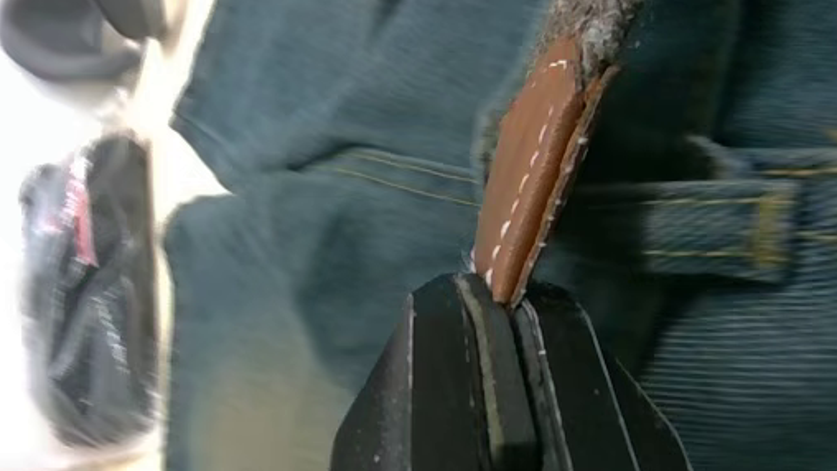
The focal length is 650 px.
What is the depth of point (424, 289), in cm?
8.1
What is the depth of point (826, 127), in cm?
9.1
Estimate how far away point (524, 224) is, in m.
0.076
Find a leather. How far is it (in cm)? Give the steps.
Location: (547, 125)
Edge pixels: (484, 275), (579, 53)
Span in the image = √((579 - 484)² + (275 - 53)²) = 241 px
True span ≈ 2.9 cm
Distance = focal length × true span / span in the image = 650 × 2.9 / 241 = 7.8 cm
